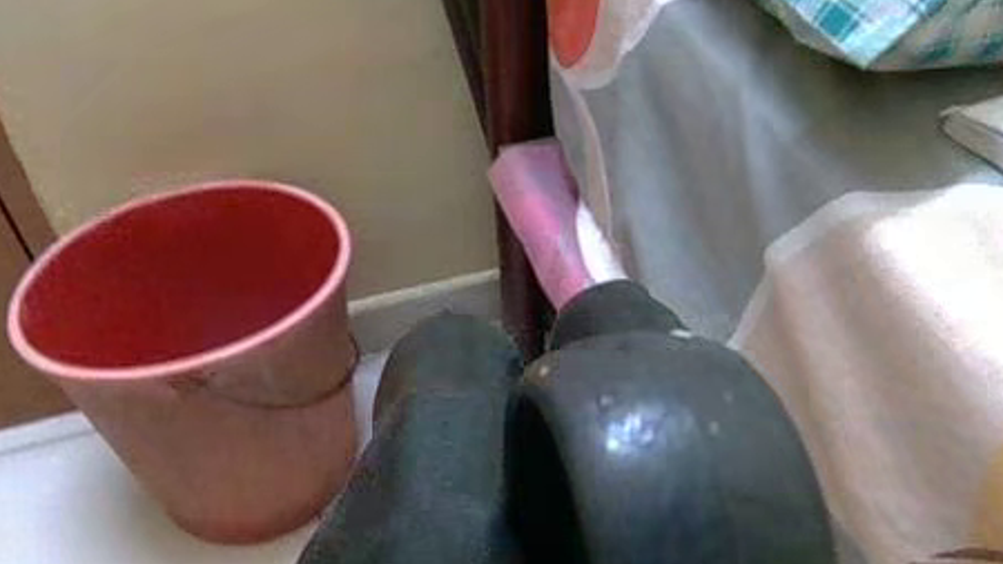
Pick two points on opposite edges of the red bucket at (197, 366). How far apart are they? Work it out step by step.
Physical size: about 28.1 cm
Edge pixels: (114, 445), (346, 226)
Apparent size = sqrt((346 - 114)^2 + (445 - 226)^2) = 319 px
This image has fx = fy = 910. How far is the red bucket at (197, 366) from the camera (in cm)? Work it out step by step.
Depth = focal length * physical size / apparent size = 910 * 28.1 / 319 = 80.2 cm
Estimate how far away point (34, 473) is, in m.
1.00
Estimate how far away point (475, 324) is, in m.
0.10
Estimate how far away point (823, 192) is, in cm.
39.5
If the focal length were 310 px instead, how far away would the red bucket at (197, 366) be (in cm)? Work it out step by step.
Depth = focal length * physical size / apparent size = 310 * 28.1 / 319 = 27.3 cm
